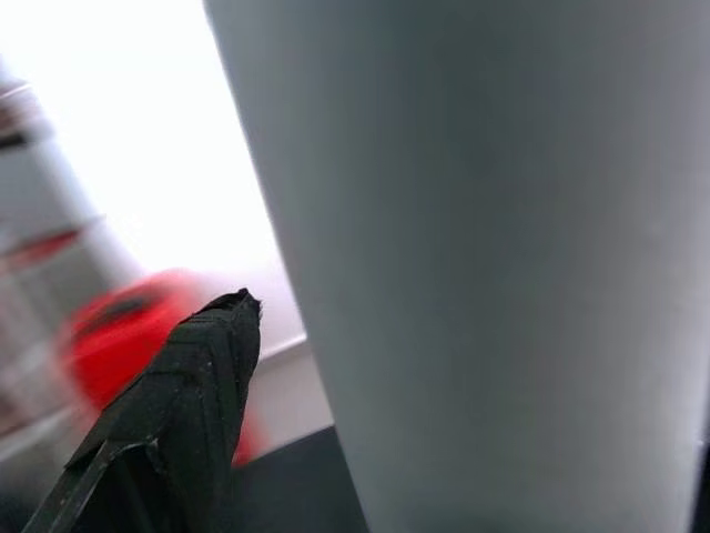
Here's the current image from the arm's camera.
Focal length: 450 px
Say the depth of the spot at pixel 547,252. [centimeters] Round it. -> 3 centimeters.
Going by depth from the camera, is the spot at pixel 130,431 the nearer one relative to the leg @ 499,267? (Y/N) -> N.
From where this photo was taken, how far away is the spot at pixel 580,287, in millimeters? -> 33 millimeters.
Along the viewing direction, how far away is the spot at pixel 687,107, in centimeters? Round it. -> 3 centimeters.
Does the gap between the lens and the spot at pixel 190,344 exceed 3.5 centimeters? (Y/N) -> Y.
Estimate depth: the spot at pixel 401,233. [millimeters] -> 32 millimeters.
